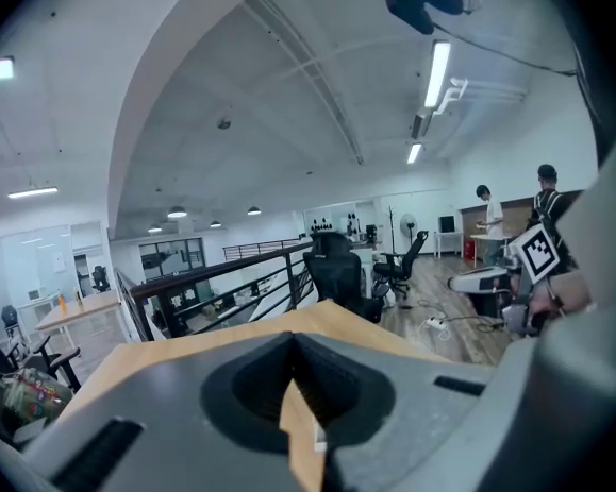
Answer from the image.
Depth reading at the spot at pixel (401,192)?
About 4.93 m
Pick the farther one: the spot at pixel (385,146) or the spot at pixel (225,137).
The spot at pixel (385,146)
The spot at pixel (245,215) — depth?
About 6.11 m
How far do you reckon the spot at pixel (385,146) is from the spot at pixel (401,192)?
About 1.63 m
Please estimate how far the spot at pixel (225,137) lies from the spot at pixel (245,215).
About 3.51 m
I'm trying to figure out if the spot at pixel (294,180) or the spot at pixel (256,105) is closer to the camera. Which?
The spot at pixel (256,105)
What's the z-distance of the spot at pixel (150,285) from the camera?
About 0.64 m
